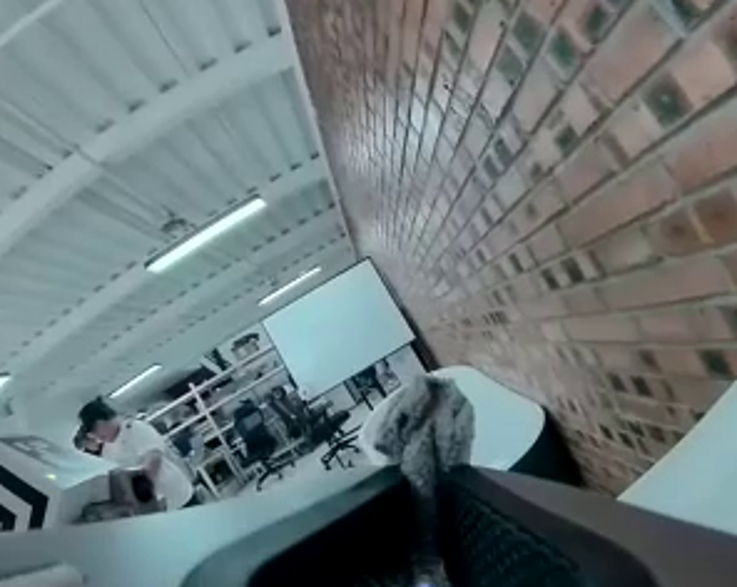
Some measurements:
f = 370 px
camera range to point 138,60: 1.709 metres
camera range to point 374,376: 3.691 metres
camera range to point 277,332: 3.327 metres
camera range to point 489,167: 0.644 metres
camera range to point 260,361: 4.580 metres
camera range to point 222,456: 4.586 metres
